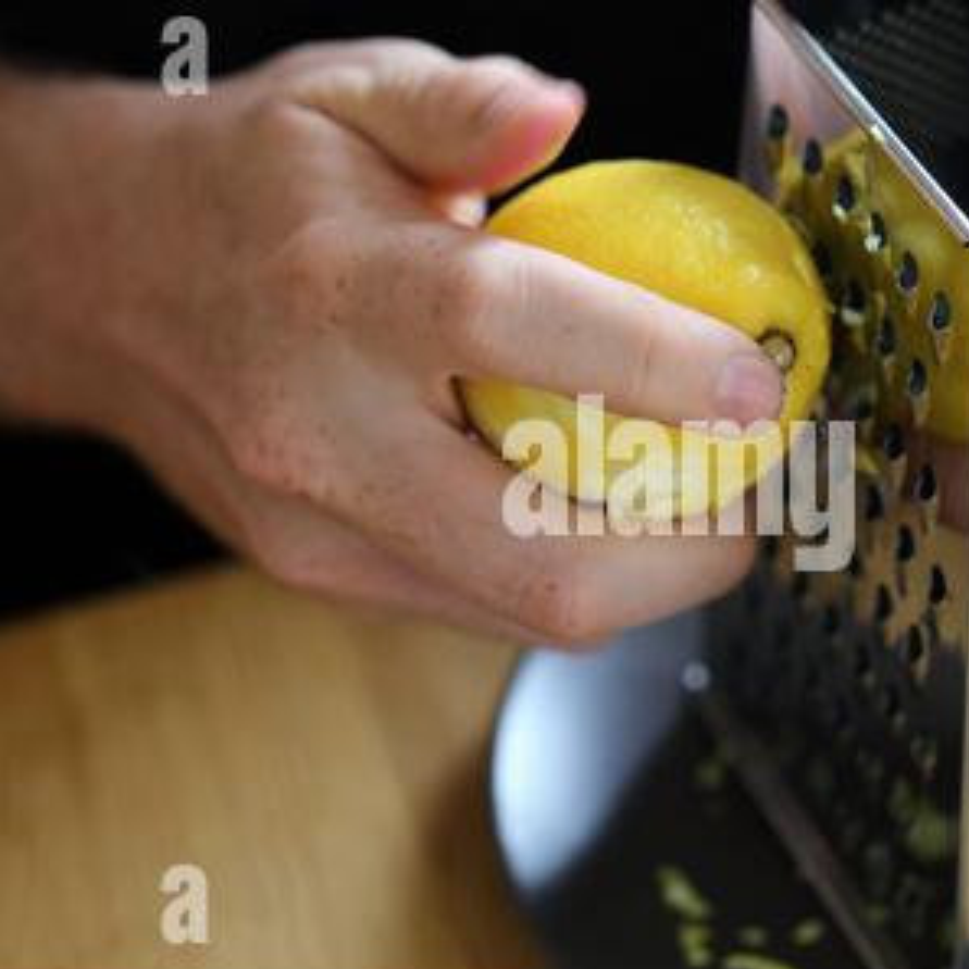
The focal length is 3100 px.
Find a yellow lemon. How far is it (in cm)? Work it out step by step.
Pixel: (690, 272)
Edges: (634, 517), (690, 168)
Size in the image = √((690 − 634)² + (517 − 168)²) = 353 px
Real size ≈ 6.2 cm
Distance from the camera = focal length × real size / size in the image = 3100 × 6.2 / 353 = 54.4 cm
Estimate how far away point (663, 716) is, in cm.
65.3
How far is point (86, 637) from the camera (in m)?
0.695
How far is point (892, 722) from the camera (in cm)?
59.3
